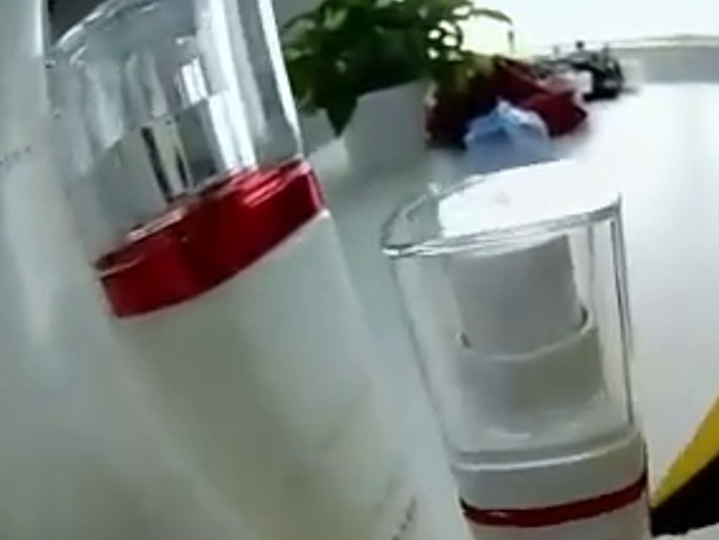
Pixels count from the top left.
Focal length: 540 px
depth excess of point 637,31 over point 624,493: 168.2 cm
point 404,187 z distance from camera: 67.1 cm
camera-nearest of point 626,243 and point 240,440: Point 240,440
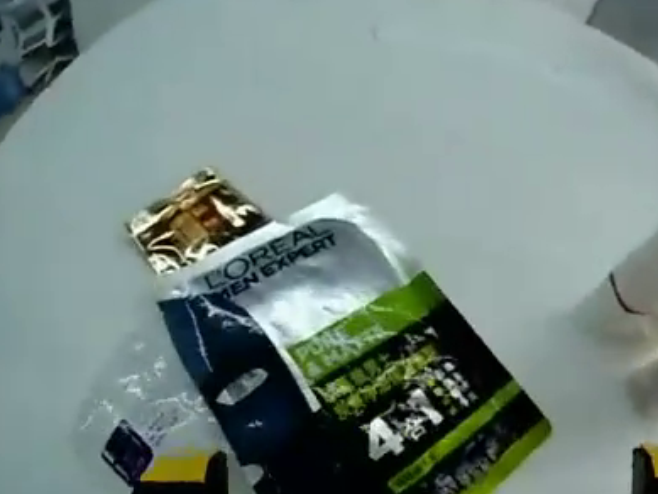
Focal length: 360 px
depth excess of point 582,268 over point 526,373: 3.5 cm
point 653,288 z distance from camera: 10.5 cm
camera-nearest of point 217,423 and point 496,340: Point 217,423
